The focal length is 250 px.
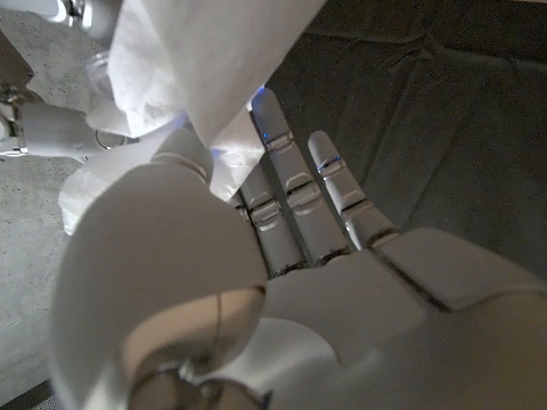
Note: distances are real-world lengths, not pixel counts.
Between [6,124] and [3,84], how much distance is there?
17 mm

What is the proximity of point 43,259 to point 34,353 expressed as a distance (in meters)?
0.42

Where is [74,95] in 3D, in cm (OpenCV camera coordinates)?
(-53.0, -26.9, 65.1)

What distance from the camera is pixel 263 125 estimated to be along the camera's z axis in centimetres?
13.0

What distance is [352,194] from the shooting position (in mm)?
127

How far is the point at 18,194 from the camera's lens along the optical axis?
67.9 cm

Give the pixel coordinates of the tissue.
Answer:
(190, 62)

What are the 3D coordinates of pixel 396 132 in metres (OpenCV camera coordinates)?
(0.235, -0.128, 0.509)

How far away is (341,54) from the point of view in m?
0.55

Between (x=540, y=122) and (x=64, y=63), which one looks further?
(x=64, y=63)

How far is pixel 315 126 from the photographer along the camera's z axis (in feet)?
1.97

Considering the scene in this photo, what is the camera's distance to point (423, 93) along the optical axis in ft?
1.57

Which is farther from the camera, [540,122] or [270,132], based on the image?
[540,122]

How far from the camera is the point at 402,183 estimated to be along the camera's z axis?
0.52 metres

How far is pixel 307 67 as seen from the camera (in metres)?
0.59

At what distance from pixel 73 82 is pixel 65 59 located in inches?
1.99

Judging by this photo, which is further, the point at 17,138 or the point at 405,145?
the point at 405,145

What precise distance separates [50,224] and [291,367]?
104.3 cm
